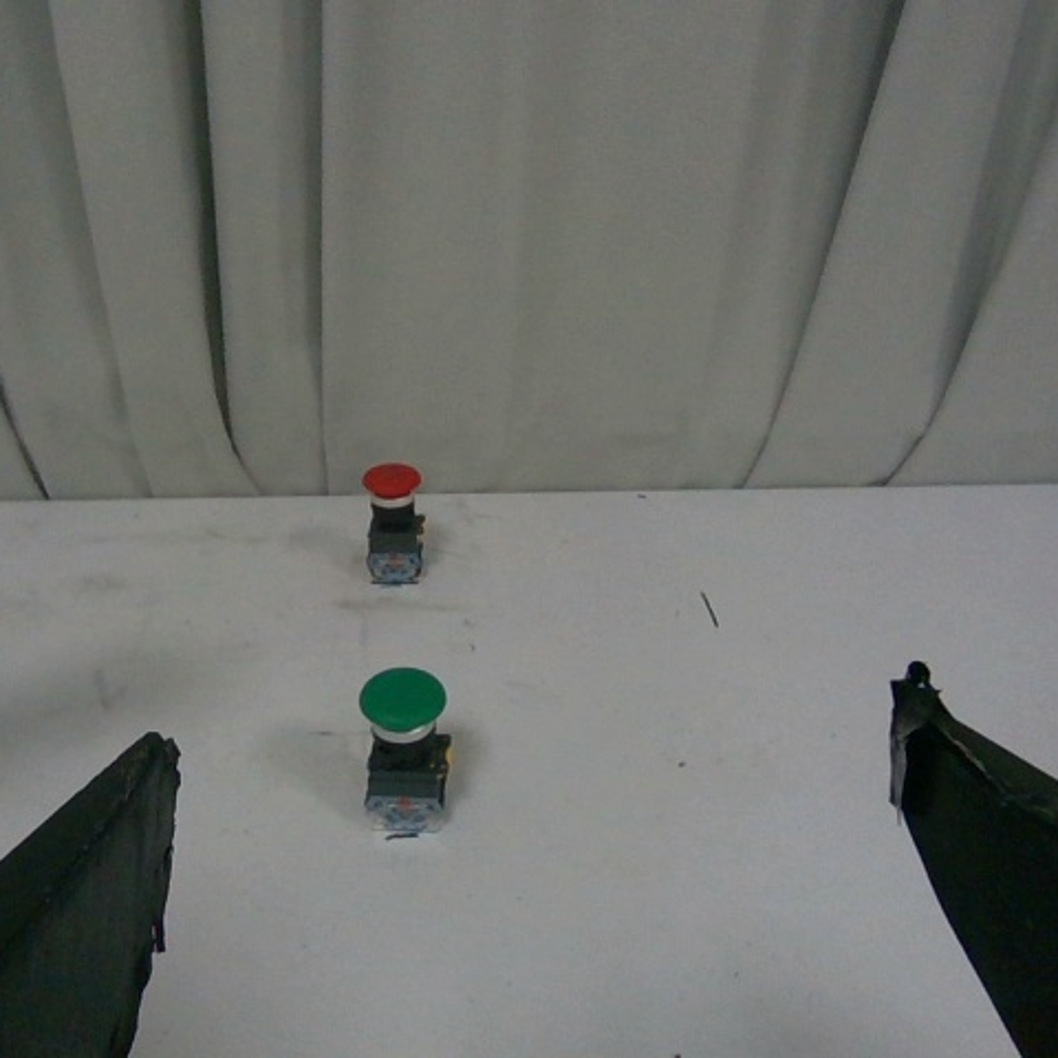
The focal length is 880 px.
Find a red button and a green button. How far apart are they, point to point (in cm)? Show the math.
Red button: pixel (389, 523), depth ≈ 57.2 cm
Green button: pixel (402, 752), depth ≈ 38.5 cm
Offset in the image plane ≈ 10.5 cm
Depth offset = 57.2 - 38.5 = 18.7 cm
Straight-line distance = sqrt(offset in the image plane^2 + depth offset^2) = sqrt(10.5^2 + 18.7^2) = 21.4 cm
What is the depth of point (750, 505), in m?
0.680
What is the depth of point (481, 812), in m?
0.427
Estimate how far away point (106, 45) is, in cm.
49.6
